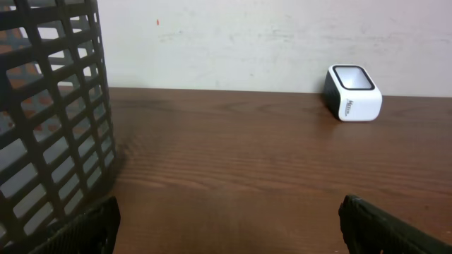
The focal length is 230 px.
[request] Width of the scanner at (x=352, y=92) please. Use a full sentence.
[reply] The scanner at (x=352, y=92) is approximately 0.129 m in width.
[request] What depth does the camera see the scanner at (x=352, y=92) at? Use a full sentence.
[reply] The camera is separated from the scanner at (x=352, y=92) by 0.461 m.
